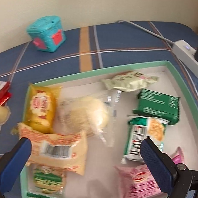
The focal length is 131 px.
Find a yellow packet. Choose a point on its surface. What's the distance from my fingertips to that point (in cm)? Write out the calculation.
Where the fingertips would meet: at (85, 136), depth ~ 12.9 cm
Yellow packet: at (41, 110), depth ~ 19.1 cm
Forward = object depth - fingertip depth = 19.1 - 12.9 = 6.2 cm
Right of the fingertips ~ -6.6 cm
Down from the fingertips ~ -2.1 cm
Total distance = sqrt(forward**2 + right**2 + down**2) = sqrt(6.2**2 + (-6.6)**2 + (-2.1)**2) = 9.3 cm
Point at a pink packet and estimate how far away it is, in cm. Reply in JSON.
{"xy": [137, 184], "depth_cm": 12.4}
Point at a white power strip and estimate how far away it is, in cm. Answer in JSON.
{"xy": [191, 56], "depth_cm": 21.8}
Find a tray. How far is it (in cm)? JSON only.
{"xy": [191, 106], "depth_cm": 17.2}
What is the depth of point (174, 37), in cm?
30.1
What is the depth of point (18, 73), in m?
0.323
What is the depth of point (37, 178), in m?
0.159
